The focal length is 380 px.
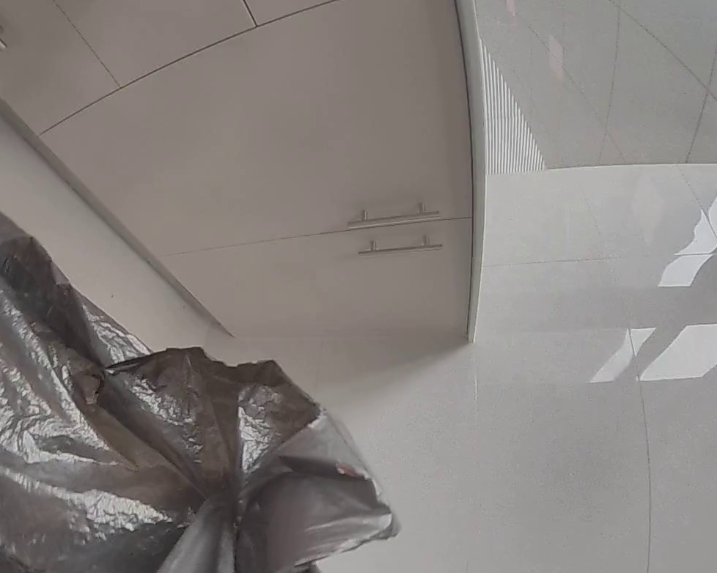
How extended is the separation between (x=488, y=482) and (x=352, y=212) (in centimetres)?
62.7

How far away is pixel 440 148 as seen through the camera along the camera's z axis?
0.537 meters

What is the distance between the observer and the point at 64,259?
2.071ft

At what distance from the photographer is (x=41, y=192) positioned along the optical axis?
1.895ft

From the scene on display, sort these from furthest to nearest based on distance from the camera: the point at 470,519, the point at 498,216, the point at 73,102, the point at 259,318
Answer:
the point at 498,216 → the point at 259,318 → the point at 470,519 → the point at 73,102

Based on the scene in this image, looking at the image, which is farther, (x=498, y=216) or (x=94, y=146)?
(x=498, y=216)

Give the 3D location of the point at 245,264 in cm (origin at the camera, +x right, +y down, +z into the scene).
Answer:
(-23.9, -4.8, 79.2)

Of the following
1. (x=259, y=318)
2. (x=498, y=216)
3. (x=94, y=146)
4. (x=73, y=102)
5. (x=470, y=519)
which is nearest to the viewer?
(x=73, y=102)

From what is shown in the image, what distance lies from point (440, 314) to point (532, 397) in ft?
0.941

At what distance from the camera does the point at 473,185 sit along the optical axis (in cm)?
58.8

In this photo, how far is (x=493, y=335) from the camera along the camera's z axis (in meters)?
0.966

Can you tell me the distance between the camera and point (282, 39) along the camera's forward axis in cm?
40.1

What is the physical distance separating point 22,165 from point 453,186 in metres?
0.793

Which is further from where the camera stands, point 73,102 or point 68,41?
point 73,102

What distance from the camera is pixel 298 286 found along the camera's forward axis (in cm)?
84.9

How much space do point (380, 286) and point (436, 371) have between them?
0.278 m

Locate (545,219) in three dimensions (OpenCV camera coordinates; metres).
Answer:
(0.558, -0.194, 1.123)

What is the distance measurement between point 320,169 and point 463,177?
21.6 cm

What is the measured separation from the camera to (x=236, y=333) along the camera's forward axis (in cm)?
108.7

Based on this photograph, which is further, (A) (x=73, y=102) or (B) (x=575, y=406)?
(B) (x=575, y=406)

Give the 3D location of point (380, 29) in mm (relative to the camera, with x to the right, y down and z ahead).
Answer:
(41, -288, 396)

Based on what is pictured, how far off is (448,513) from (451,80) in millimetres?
787

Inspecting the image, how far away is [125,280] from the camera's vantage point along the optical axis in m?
0.809
